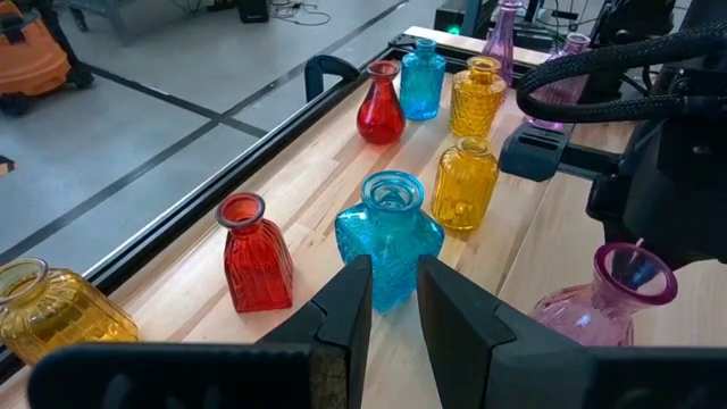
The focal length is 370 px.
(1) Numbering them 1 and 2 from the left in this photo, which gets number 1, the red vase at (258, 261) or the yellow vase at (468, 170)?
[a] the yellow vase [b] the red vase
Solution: b
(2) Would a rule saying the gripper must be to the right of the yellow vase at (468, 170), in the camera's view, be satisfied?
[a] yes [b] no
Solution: b
